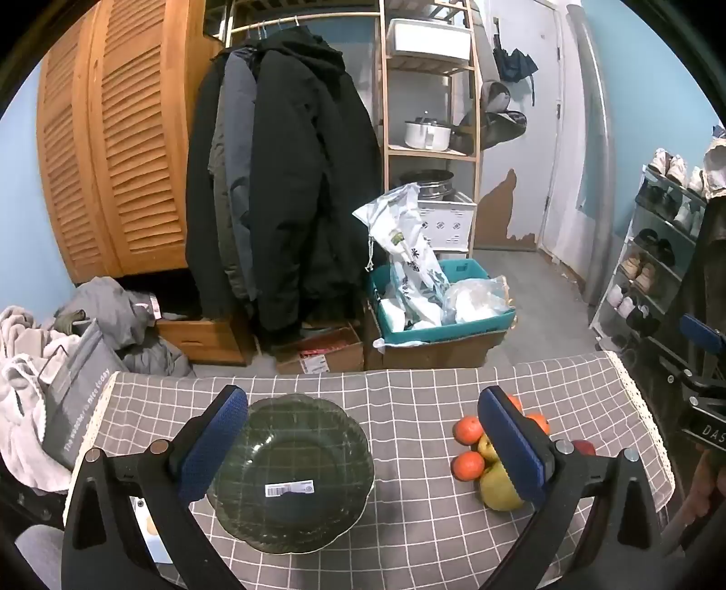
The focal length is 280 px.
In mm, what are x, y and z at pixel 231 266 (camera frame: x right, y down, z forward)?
(-311, -96, 611)

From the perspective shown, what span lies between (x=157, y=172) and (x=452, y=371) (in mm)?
837

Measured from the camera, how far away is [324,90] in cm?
51.1

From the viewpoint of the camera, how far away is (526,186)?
4.874 feet

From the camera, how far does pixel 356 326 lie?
93.0 cm

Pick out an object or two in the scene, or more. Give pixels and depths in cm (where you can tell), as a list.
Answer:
- grey checked tablecloth [409, 409]: 42.1 cm
- dark green glass bowl [291, 472]

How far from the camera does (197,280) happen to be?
62.9 cm

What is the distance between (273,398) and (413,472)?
23.5 centimetres

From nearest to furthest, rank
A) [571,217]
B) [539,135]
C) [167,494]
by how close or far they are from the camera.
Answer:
[167,494]
[539,135]
[571,217]

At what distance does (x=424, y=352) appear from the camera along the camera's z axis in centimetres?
65.6

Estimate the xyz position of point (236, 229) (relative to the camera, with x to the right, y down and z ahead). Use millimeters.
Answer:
(-274, -168, 554)

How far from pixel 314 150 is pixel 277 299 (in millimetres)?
346

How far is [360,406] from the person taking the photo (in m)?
0.42

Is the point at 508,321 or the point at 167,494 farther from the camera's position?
the point at 508,321

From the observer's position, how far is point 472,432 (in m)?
0.36

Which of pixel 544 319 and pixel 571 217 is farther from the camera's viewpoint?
pixel 571 217

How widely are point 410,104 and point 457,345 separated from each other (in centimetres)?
88.1

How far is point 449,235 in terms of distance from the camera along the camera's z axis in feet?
2.71
